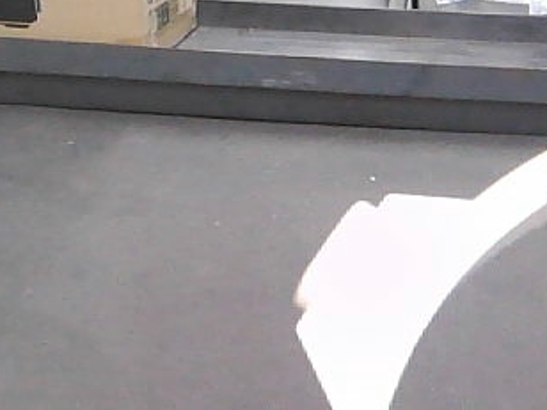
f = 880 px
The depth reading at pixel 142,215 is 80 cm.
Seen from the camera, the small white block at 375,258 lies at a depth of 19 cm.
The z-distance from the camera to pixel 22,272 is 73 cm.
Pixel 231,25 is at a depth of 120 cm.
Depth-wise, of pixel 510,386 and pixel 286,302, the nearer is pixel 510,386.
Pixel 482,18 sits 115 cm from the camera.
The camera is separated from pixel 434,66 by 91 cm.
